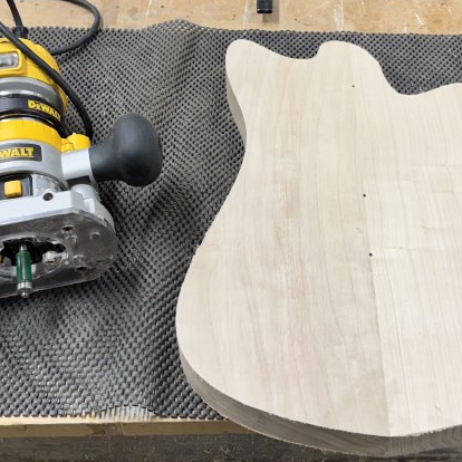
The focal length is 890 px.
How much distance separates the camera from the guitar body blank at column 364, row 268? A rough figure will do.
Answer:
76 centimetres
